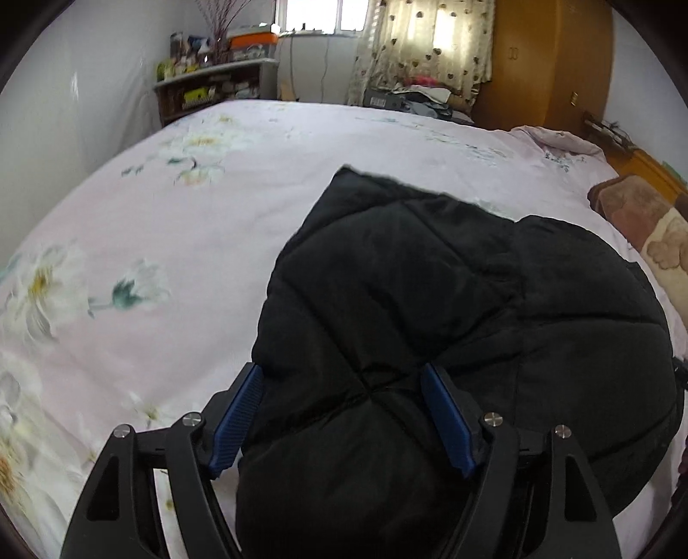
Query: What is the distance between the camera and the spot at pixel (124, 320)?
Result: 6.1 inches
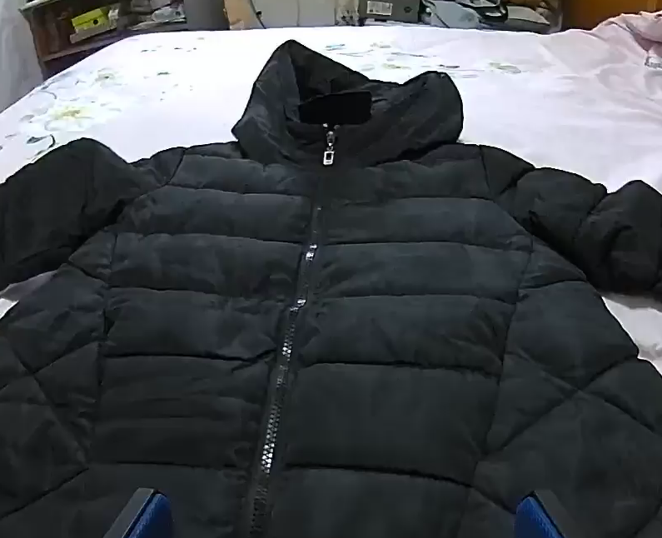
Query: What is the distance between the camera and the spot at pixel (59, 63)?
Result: 67.9 inches
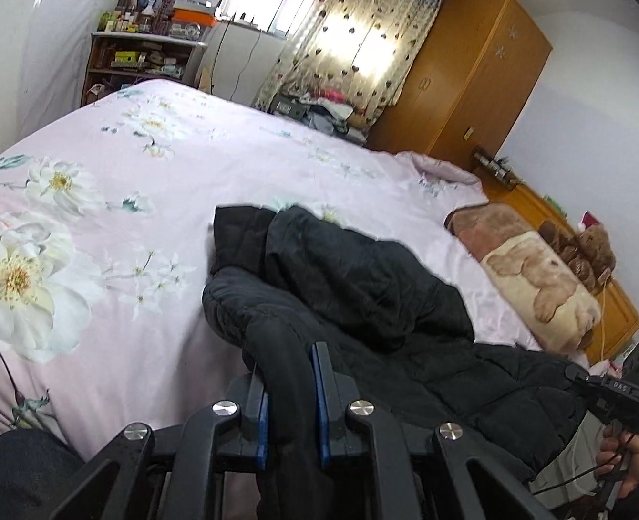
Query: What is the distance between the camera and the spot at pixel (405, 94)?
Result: 70.7 inches
